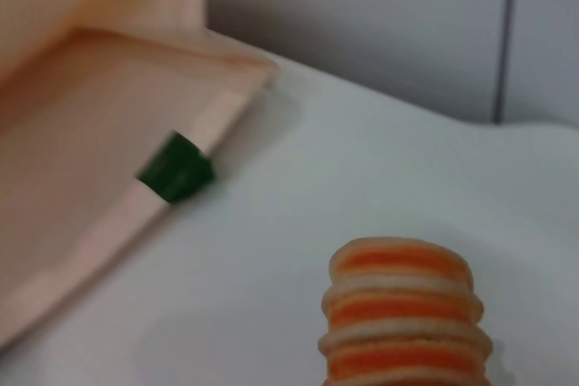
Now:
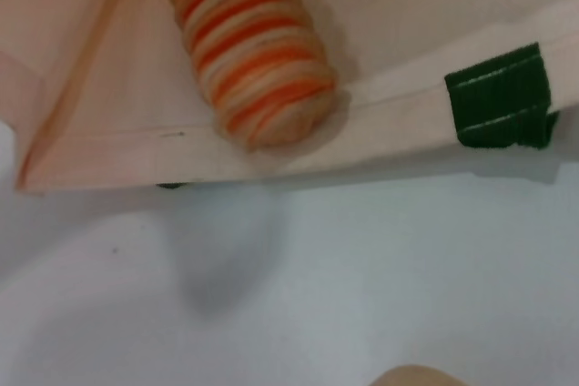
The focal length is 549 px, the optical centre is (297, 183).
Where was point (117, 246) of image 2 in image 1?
out of view
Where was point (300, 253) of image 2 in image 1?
out of view
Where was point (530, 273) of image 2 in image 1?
out of view
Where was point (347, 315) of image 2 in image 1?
out of view
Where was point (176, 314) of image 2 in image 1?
out of view
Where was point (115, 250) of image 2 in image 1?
out of view
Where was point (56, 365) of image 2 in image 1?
out of view
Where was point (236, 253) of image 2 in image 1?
out of view
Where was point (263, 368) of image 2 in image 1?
out of view
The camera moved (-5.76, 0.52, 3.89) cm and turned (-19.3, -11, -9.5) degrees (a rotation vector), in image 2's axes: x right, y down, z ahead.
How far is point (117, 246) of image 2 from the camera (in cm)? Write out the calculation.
In image 1: out of view, so can't triangulate
Depth by eye ≈ 27.7 cm
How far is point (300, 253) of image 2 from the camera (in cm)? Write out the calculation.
In image 1: out of view, so can't triangulate
Depth by eye ≈ 24.9 cm
